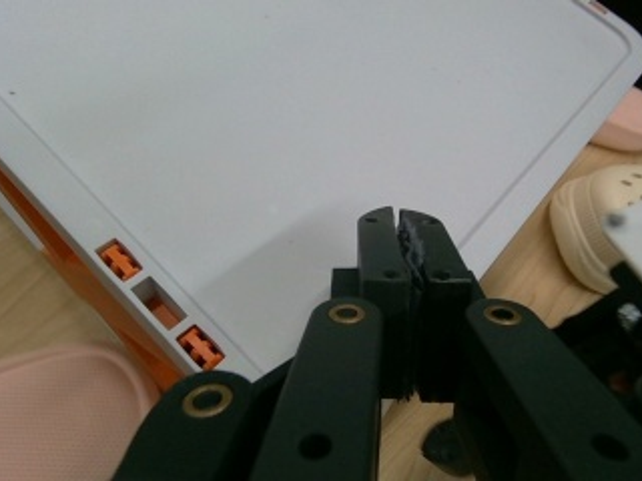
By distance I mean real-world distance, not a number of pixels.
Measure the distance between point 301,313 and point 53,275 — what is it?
0.726ft

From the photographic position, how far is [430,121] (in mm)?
142

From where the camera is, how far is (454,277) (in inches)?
2.99

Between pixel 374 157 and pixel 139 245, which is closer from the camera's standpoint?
pixel 139 245

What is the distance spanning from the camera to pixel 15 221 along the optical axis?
0.888 feet

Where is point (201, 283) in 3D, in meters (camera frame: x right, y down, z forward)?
(-0.026, 0.010, 0.100)

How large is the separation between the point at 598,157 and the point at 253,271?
0.439 metres

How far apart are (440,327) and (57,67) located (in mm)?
119

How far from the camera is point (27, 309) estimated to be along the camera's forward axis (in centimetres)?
25.2

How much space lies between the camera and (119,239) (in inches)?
3.91

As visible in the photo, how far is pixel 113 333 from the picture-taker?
25.3 centimetres

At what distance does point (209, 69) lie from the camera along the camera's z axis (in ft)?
0.436

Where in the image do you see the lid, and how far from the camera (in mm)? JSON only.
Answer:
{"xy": [259, 121], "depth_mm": 127}

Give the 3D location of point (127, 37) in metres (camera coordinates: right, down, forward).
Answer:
(-0.057, -0.060, 0.132)

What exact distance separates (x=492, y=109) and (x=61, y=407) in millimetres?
241

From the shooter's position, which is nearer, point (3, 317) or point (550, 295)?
point (3, 317)

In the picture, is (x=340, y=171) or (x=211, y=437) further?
(x=340, y=171)

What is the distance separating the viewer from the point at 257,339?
0.096 meters
